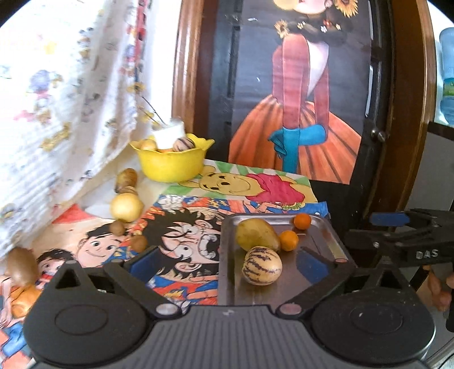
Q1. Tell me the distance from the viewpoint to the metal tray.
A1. 0.376 meters.

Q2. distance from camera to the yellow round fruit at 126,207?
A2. Its depth is about 0.344 meters.

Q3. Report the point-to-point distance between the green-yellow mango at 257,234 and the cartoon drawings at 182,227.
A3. Around 0.143 meters, point to point.

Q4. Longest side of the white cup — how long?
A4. Around 0.081 meters long.

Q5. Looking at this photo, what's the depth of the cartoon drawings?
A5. The cartoon drawings sit about 0.367 meters away.

